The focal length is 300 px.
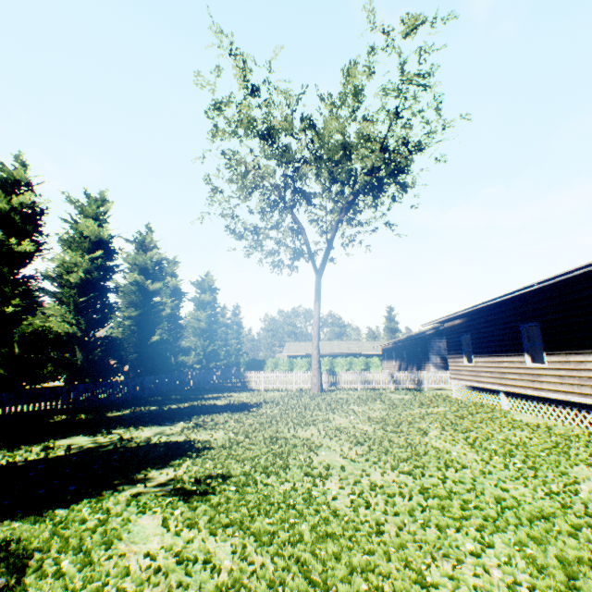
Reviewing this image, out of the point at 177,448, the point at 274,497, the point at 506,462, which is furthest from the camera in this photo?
the point at 177,448

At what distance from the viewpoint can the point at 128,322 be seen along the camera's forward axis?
20.3 m

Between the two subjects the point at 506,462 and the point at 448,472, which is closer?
the point at 448,472

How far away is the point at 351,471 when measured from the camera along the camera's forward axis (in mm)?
5730

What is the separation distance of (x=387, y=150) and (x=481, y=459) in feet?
65.0

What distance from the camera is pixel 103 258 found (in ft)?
58.6

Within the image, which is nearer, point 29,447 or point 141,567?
point 141,567

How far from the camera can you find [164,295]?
90.6 ft

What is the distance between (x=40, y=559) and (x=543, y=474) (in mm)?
7795

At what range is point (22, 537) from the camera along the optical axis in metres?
3.71

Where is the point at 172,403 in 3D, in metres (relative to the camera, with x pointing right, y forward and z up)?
(-6.44, 15.45, -5.62)

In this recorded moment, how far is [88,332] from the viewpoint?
16125mm

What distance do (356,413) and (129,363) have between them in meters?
17.3

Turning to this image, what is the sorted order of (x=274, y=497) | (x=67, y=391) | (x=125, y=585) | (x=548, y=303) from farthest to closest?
(x=67, y=391)
(x=548, y=303)
(x=274, y=497)
(x=125, y=585)

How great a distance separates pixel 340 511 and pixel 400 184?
26.2m

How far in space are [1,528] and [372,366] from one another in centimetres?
4668

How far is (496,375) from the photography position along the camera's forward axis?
1328 cm

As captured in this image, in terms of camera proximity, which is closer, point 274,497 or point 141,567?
point 141,567

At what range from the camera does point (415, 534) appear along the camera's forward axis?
3.74 metres

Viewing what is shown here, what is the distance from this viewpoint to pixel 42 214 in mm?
13250

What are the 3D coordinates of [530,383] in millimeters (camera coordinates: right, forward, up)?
(8819, 11133, -3288)

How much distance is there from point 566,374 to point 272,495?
10.3 metres

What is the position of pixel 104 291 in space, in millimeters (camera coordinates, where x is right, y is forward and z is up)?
(-11464, 17766, 250)
